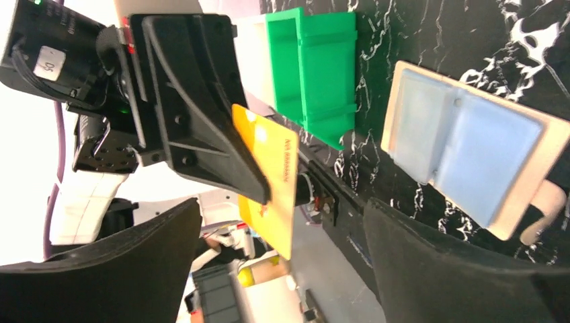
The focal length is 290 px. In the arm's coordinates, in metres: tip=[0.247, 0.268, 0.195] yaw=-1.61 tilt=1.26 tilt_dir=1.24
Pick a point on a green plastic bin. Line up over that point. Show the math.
Green plastic bin: pixel (311, 40)
Spot straight below the gripper: (521, 145)
Offset right in the picture ≈ -0.212 m
Offset up in the picture ≈ 0.032 m
Picture right, in the arm's axes = (cos(yaw), sin(yaw)) = (cos(-1.61), sin(-1.61)) = (-0.039, -0.999)
Picture up, in the arm's axes = (-sin(yaw), cos(yaw)) = (0.999, -0.039)
Move = offset right × picture right + offset up × picture up = -0.212 × (-0.039, -0.999) + 0.032 × (0.999, -0.039) = (0.040, 0.211) m
New position = tip + move = (0.247, 0.268) + (0.040, 0.211) = (0.287, 0.479) m
Distance to move = √(0.040² + 0.211²) = 0.215 m
Lined up before the move (within 0.02 m)? 0.215 ≥ 0.02, so no
